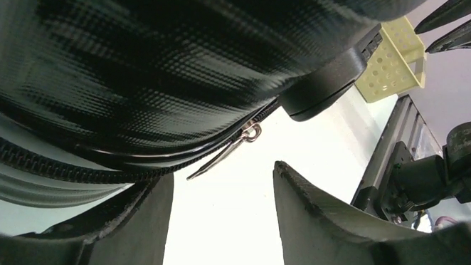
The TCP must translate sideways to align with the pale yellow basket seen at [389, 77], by 0.259 meters to the right.
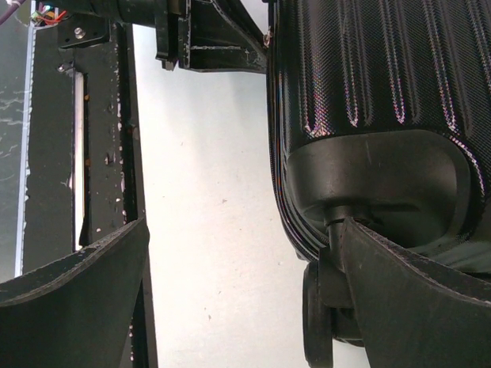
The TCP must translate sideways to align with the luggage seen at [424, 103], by 0.078 meters to the right.
